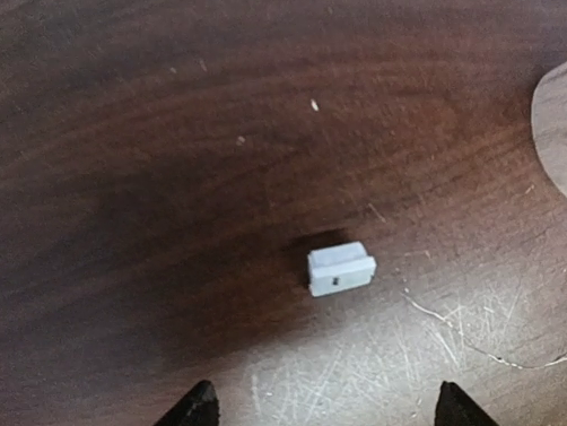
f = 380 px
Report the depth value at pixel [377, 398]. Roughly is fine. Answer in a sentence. The distance from the camera to pixel [377, 398] is 17 cm.
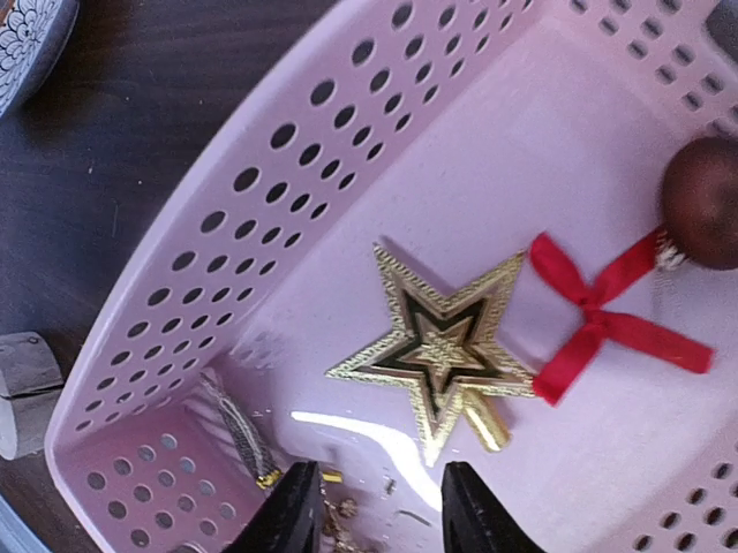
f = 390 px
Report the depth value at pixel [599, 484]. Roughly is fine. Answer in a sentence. The distance from the camera to pixel [599, 484] is 13 cm.
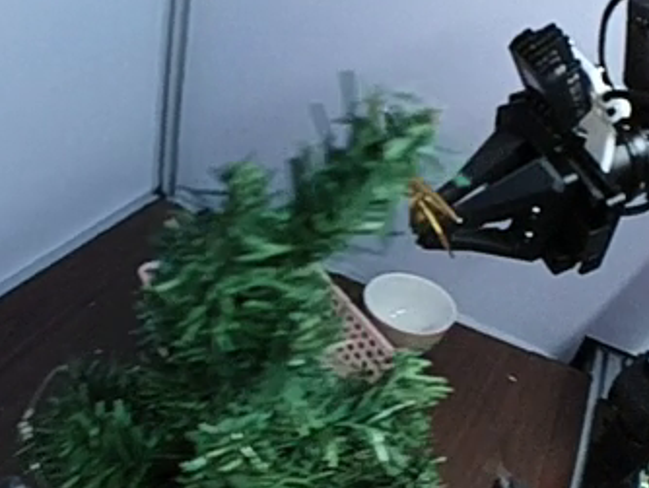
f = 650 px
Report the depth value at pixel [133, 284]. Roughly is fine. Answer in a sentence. The distance from the camera to pixel [133, 284] is 83 cm.
